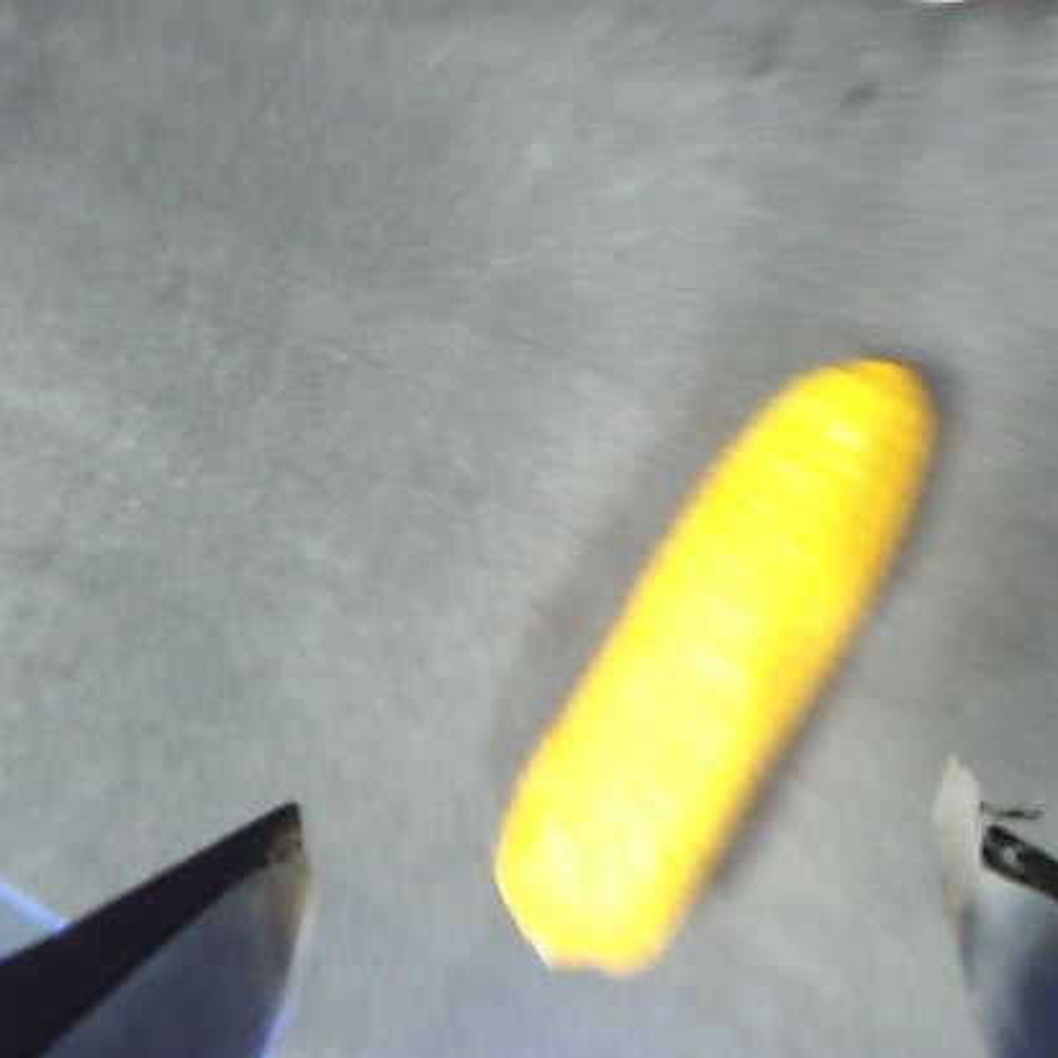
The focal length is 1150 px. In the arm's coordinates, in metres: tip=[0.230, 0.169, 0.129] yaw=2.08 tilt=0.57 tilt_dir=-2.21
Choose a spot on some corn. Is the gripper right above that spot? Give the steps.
Corn: at (722, 666)
Where the gripper would land: (768, 810)
Offset right in the image ≈ -0.004 m
Offset up in the image ≈ 0.028 m
Image right, in the arm's axes = (cos(yaw), sin(yaw)) = (cos(2.08), sin(2.08)) = (-0.487, 0.873)
Image up, in the arm's axes = (-sin(yaw), cos(yaw)) = (-0.873, -0.487)
Move = offset right × image right + offset up × image up = -0.004 × (-0.487, 0.873) + 0.028 × (-0.873, -0.487) = (-0.022, -0.017) m
Goal = tip + move = (0.230, 0.169) + (-0.022, -0.017) = (0.208, 0.152) m
Distance to move = √((-0.022)² + (-0.017)²) = 0.028 m
Lined up (within 0.02 m)? 0.028 ≥ 0.02, so no
